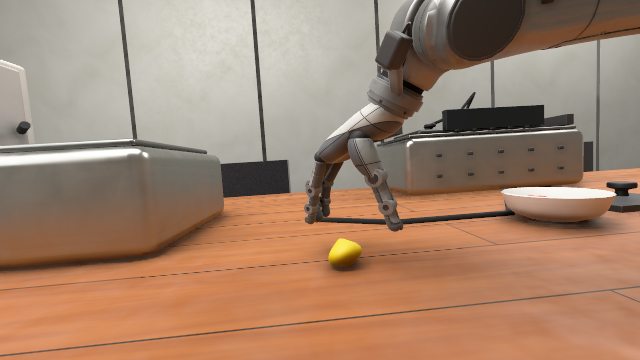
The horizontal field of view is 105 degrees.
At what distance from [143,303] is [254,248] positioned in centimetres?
17.0

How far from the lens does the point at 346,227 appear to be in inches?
19.80

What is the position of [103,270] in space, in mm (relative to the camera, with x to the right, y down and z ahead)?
(-310, 130, 354)

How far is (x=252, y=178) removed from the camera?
4.589 feet

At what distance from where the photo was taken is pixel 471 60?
17.9 cm

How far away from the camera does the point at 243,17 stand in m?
1.916

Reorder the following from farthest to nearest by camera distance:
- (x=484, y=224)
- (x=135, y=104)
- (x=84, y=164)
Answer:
(x=135, y=104) > (x=484, y=224) > (x=84, y=164)

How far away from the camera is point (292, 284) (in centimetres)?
27.6

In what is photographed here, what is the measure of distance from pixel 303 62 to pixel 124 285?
1982 mm

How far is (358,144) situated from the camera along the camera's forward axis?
0.930 ft

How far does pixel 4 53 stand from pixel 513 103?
13.091ft

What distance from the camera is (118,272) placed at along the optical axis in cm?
34.3

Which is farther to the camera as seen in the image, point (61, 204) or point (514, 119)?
point (514, 119)

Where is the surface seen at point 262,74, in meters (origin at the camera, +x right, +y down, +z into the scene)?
(-0.454, -0.833, 1.951)

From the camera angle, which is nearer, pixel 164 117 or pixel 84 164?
pixel 84 164

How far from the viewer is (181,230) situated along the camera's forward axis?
1.567 ft

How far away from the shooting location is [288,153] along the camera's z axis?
78.82 inches

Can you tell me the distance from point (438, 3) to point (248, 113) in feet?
6.349

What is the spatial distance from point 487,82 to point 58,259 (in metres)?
2.668

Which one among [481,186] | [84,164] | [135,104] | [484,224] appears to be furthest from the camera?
[135,104]

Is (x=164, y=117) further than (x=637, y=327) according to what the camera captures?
Yes

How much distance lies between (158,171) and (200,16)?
2.034 meters

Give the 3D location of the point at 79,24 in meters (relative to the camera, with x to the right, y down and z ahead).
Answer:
(-1.786, -1.155, 1.834)
